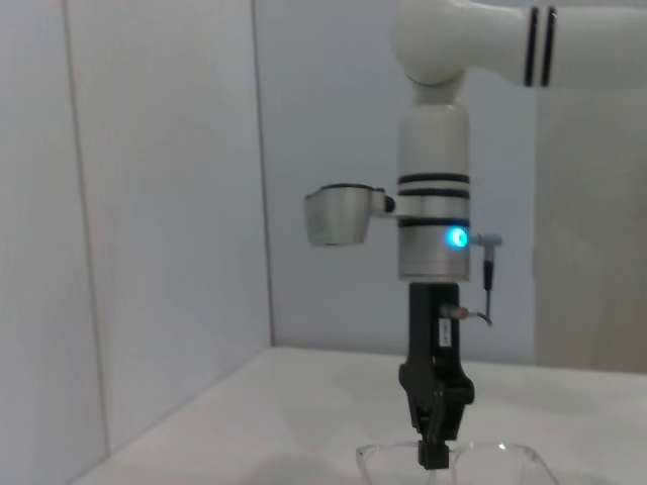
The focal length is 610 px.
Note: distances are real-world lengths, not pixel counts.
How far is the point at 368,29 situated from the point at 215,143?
276 mm

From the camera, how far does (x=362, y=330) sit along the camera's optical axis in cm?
93.7

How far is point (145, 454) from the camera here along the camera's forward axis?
625 millimetres

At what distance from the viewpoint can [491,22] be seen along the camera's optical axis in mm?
425

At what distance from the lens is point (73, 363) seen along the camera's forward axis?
56.8cm

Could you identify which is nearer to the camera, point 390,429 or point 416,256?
point 416,256

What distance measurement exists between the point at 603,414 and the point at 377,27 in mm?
578

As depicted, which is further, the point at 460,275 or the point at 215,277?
the point at 215,277

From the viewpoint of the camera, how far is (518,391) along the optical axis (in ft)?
2.493

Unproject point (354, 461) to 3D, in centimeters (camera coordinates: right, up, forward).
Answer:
(3.6, -20.8, 59.7)

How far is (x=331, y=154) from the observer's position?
0.921 meters

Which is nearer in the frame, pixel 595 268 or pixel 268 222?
pixel 268 222

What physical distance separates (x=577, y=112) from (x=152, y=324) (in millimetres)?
1343

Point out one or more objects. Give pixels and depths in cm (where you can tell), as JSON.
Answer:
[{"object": "side wall", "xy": [130, 253], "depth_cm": 64.7}, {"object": "clear glasses", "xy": [504, 457]}]

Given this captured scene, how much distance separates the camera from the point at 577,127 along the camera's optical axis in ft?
5.314

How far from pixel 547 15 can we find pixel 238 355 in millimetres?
613

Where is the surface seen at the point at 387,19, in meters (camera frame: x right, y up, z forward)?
(0.099, 0.318, 0.870)

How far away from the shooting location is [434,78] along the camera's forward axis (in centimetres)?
45.9
